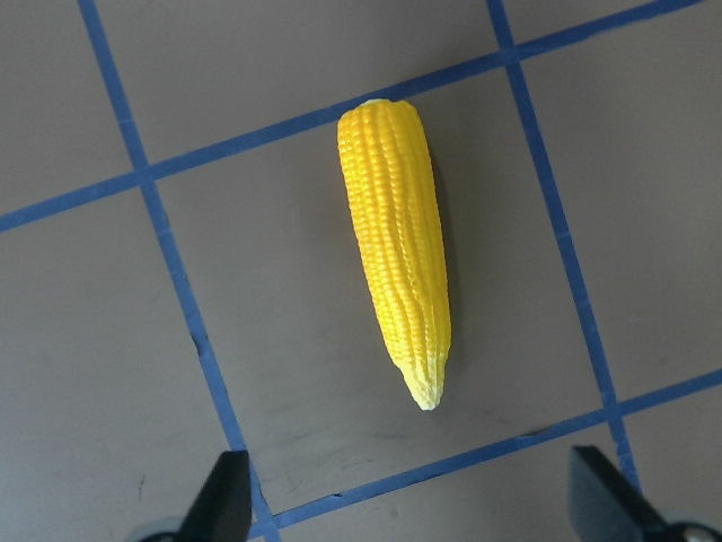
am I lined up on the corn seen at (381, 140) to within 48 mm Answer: No
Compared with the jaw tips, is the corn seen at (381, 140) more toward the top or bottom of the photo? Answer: Top
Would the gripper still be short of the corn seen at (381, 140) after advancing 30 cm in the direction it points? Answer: No
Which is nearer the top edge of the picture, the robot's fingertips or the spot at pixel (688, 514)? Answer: The robot's fingertips
